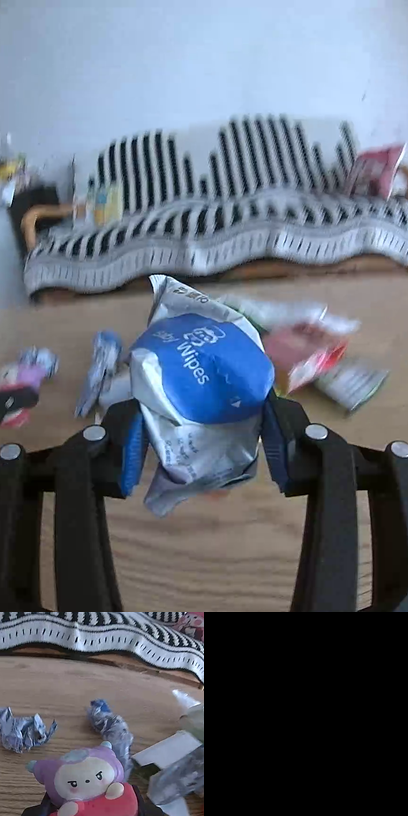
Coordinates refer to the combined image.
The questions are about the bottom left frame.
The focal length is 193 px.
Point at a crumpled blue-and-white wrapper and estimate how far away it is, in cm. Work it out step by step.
Location: (20, 731)
Edge pixels: (12, 751), (21, 716)
Span in the image = sqrt((21 - 12)**2 + (751 - 716)**2) = 36 px
Physical span ~ 3.8 cm
Depth = focal length * physical span / span in the image = 193 * 3.8 / 36 = 20.4 cm
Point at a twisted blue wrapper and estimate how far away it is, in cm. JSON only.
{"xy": [111, 727], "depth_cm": 22.1}
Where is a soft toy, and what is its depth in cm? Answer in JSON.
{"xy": [88, 799], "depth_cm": 10.2}
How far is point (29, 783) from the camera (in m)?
0.183
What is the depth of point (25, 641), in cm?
74.0
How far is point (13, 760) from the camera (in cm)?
19.7
